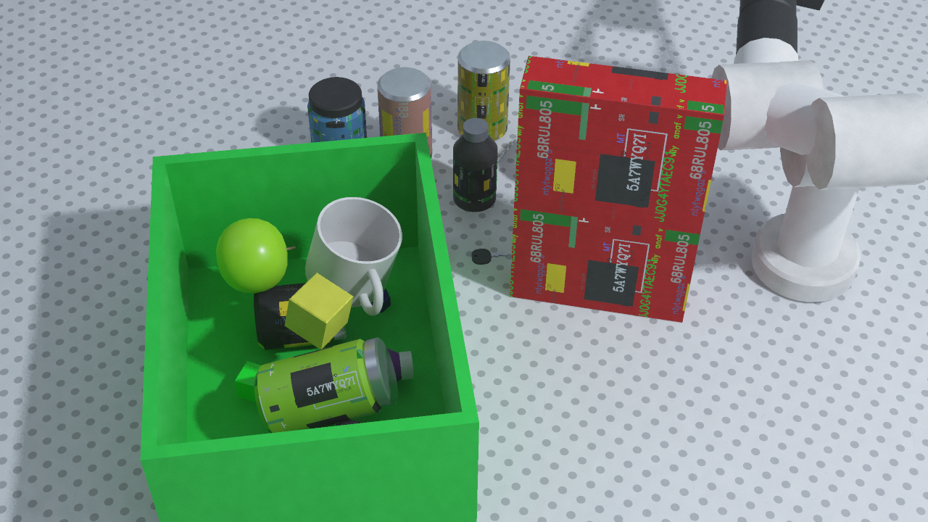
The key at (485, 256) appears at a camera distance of 5 feet.
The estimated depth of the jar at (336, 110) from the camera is 5 feet.
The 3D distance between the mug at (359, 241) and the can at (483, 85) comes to 1 foot.
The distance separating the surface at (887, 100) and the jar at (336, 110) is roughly 2 feet.
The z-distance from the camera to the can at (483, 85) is 5 feet.
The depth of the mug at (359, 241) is 5 feet.
